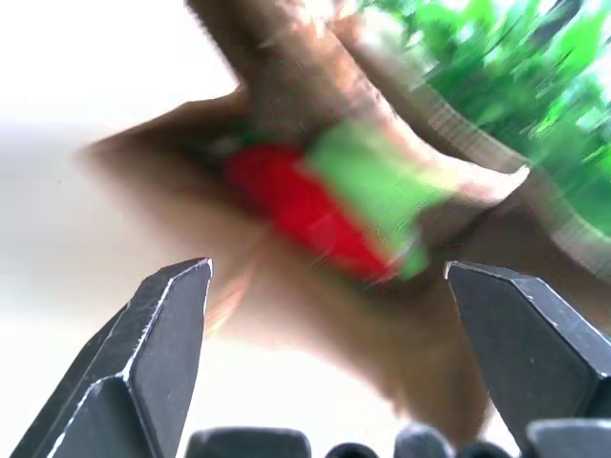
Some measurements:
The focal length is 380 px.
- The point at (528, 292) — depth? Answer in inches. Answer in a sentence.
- From where the picture was taken, the point at (528, 292) is about 2.9 inches away.
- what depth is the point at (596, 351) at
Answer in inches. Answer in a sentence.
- The point at (596, 351) has a depth from the camera of 2.3 inches.
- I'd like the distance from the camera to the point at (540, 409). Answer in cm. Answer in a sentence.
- Seen from the camera, the point at (540, 409) lies at a depth of 6.7 centimeters.
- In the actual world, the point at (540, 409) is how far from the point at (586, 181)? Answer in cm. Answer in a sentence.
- From the point at (540, 409) to the point at (586, 181) it is 27.5 centimeters.
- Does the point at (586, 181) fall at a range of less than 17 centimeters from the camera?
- No.
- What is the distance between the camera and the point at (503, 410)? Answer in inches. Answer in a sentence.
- The depth of the point at (503, 410) is 3.1 inches.
